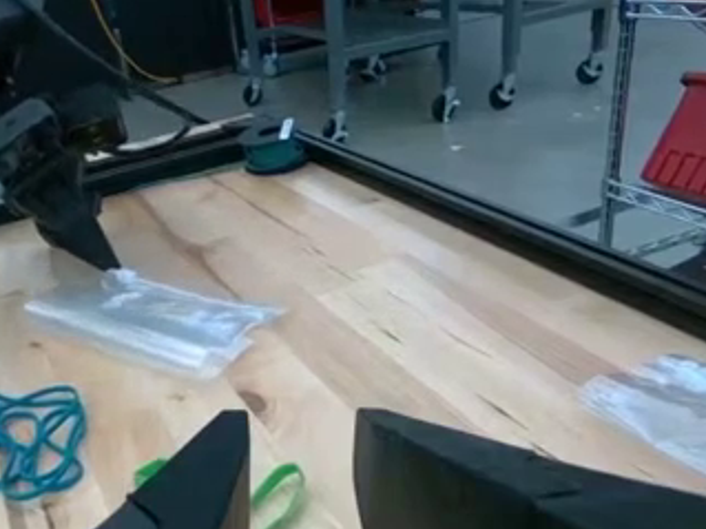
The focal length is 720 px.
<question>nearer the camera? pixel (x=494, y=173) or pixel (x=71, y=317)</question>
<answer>pixel (x=71, y=317)</answer>
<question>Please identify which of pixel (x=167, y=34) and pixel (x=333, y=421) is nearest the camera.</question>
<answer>pixel (x=333, y=421)</answer>
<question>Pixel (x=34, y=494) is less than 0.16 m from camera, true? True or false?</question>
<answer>false</answer>
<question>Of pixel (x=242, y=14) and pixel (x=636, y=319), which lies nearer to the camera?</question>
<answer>pixel (x=636, y=319)</answer>
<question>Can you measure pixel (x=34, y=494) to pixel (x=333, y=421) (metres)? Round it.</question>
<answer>0.15</answer>
